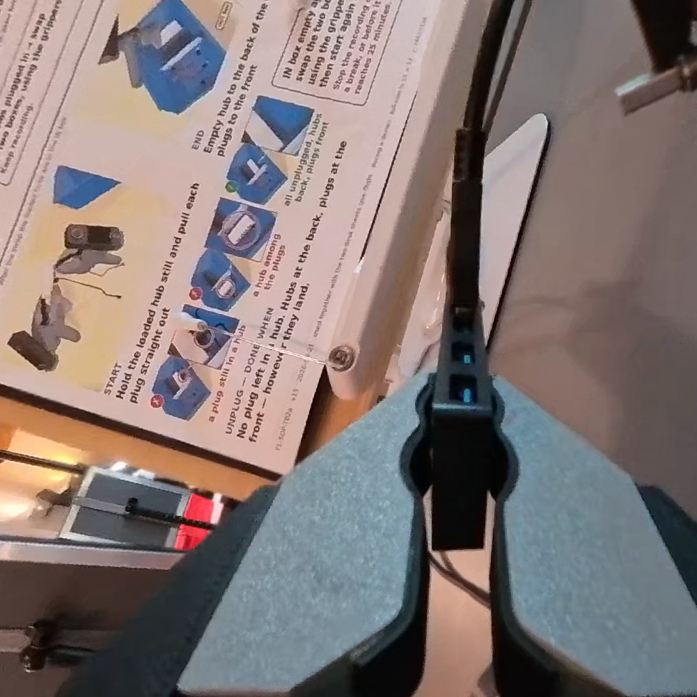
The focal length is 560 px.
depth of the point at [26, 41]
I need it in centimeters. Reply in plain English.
37.6cm or so.
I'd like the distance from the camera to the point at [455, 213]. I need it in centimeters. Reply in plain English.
14.9cm from the camera.
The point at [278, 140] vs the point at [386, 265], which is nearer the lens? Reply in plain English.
That's the point at [386, 265].
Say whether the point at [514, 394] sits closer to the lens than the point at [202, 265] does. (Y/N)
Y
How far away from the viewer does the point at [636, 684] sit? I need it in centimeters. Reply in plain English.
Its depth is about 5.4cm.
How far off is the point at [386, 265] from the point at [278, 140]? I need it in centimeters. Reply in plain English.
Approximately 9.8cm.
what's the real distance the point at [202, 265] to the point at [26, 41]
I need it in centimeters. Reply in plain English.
Close to 16.7cm.
